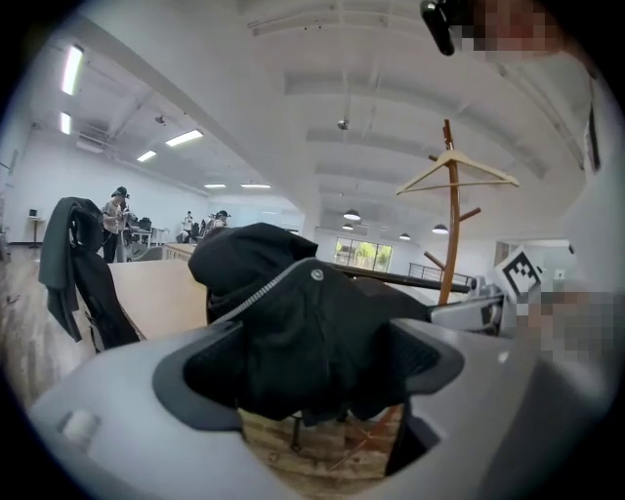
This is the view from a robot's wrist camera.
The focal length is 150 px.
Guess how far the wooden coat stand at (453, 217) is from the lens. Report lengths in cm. Depth: 40.1 centimeters.
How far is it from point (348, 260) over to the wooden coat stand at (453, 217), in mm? Roughly 7117 millimeters in a straight line.
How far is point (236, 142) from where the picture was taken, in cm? Around 140.5 centimeters.
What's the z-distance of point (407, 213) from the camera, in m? Its depth is about 6.483 meters.
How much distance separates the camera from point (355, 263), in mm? The camera is 7396 millimeters from point (355, 263).
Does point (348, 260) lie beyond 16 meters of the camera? No
